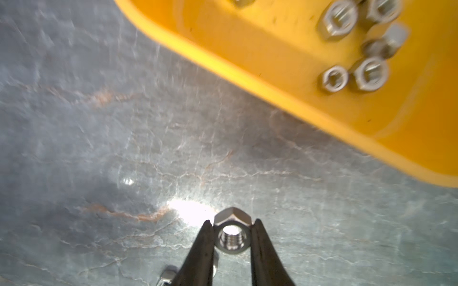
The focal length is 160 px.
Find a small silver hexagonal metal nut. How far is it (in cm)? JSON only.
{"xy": [232, 222], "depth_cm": 8.8}
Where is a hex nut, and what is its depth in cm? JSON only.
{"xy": [377, 11], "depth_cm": 12.4}
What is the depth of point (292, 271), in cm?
15.7
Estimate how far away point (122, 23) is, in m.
0.135
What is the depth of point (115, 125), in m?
0.144
